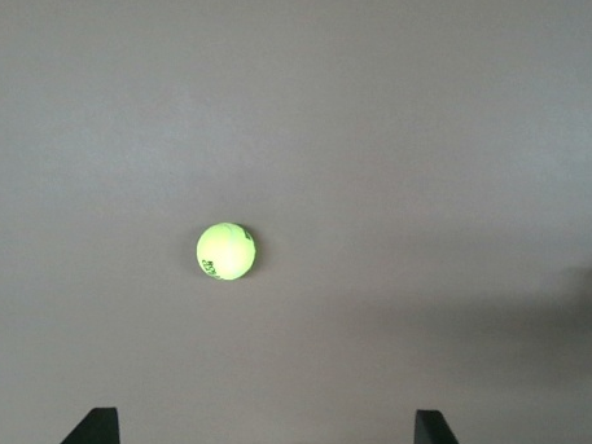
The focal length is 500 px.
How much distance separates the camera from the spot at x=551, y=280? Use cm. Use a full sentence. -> The image puts the spot at x=551, y=280 at a depth of 62.1 cm.
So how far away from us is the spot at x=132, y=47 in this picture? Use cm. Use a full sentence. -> The estimated depth of the spot at x=132, y=47 from the camera is 61.9 cm.
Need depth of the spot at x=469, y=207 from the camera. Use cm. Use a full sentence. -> The camera is separated from the spot at x=469, y=207 by 61.8 cm.
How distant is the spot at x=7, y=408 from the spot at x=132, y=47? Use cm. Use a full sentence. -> The distance of the spot at x=132, y=47 from the spot at x=7, y=408 is about 50.2 cm.
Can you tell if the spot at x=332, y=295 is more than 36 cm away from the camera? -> Yes.
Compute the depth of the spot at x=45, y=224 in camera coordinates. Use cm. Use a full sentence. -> The spot at x=45, y=224 appears at a camera distance of 63.9 cm.
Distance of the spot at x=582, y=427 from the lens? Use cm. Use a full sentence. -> The spot at x=582, y=427 lies at roughly 63.4 cm from the camera.
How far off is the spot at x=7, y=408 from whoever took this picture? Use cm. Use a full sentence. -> Measured from the camera, the spot at x=7, y=408 is 66.0 cm away.
